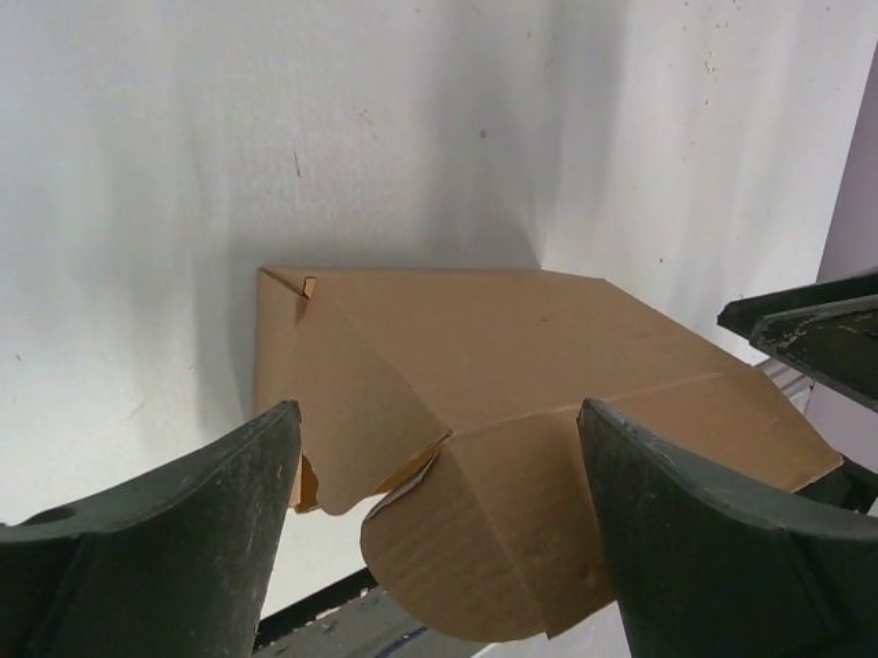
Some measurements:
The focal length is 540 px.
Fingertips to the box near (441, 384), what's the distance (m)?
0.005 m
